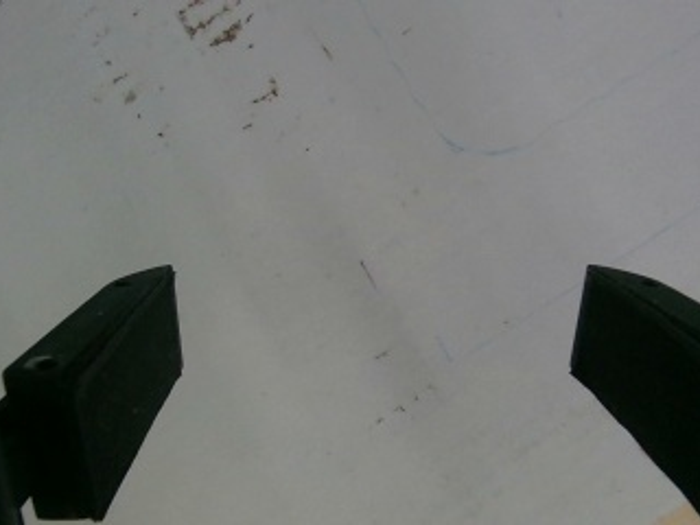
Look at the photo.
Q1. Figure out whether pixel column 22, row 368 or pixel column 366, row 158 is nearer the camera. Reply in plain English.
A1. Between pixel column 366, row 158 and pixel column 22, row 368, the one that comes first in depth is pixel column 22, row 368.

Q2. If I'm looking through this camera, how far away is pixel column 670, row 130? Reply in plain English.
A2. The camera is separated from pixel column 670, row 130 by 23.3 cm.

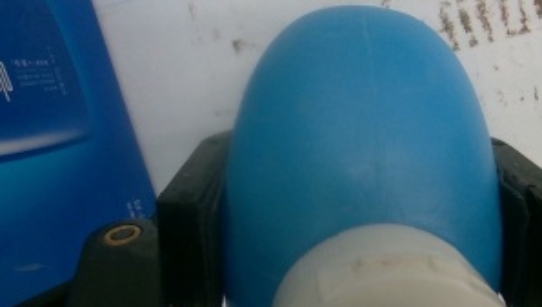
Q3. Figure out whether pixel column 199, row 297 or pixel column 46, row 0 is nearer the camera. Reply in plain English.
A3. Between pixel column 46, row 0 and pixel column 199, row 297, the one that comes first in depth is pixel column 199, row 297.

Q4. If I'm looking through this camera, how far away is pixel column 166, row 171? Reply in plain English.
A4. The camera is separated from pixel column 166, row 171 by 25.5 cm.

